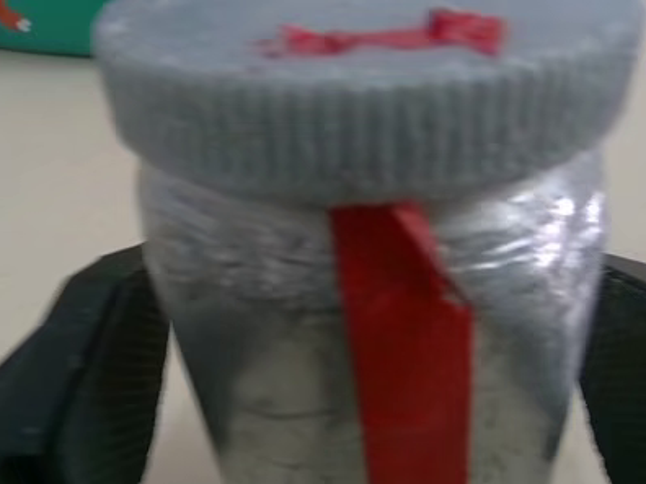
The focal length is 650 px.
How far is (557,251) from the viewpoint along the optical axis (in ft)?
0.20

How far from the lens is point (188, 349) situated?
67mm

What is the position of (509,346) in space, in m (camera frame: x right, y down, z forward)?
(0.018, 0.010, 0.061)

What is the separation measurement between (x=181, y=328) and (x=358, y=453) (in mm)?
22

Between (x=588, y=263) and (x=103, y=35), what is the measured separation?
5.2 cm

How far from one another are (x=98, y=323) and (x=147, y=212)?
0.57 inches

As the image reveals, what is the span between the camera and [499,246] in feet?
0.19

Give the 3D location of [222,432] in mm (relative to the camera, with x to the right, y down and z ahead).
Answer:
(-11, 21, 71)

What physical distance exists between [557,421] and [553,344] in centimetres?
1.4

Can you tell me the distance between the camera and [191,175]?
0.06m

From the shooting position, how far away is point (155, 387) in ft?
0.26

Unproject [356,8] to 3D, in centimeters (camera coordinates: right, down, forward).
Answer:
(0.3, -2.4, 6.4)

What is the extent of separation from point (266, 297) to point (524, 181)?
0.03 m

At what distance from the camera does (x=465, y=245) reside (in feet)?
0.19

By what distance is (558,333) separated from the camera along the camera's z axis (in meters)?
0.06

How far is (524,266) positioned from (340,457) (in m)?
0.03

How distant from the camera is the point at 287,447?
0.218 feet

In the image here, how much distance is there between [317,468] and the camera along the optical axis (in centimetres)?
6.6
